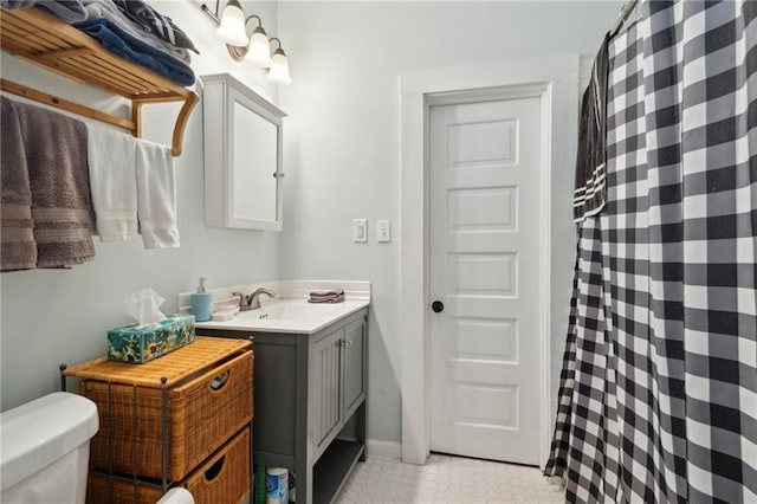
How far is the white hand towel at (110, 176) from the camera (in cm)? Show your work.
Endpoints: (109, 128), (113, 241)
Real size ≈ 30.8 cm
Size in pixels = sqrt((113 - 109)^2 + (241 - 128)^2) = 113 px
Focal length ≈ 390 px
Distance = focal length * real size / size in pixels = 390 * 30.8 / 113 = 106.3 cm
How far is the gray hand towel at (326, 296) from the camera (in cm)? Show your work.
Endpoints: (309, 296), (345, 296)
Real size ≈ 19.5 cm
Size in pixels = 345 - 309 = 36 px
Distance = focal length * real size / size in pixels = 390 * 19.5 / 36 = 211.2 cm
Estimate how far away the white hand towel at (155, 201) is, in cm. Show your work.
Endpoints: (152, 142), (160, 248)
Real size ≈ 32.5 cm
Size in pixels = sqrt((160 - 152)^2 + (248 - 142)^2) = 106 px
Distance = focal length * real size / size in pixels = 390 * 32.5 / 106 = 119.6 cm
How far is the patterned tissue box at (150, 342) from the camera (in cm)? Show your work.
Endpoints: (107, 350), (194, 331)
Real size ≈ 26.9 cm
Size in pixels = sqrt((194 - 107)^2 + (350 - 331)^2) = 89 px
Distance = focal length * real size / size in pixels = 390 * 26.9 / 89 = 117.9 cm
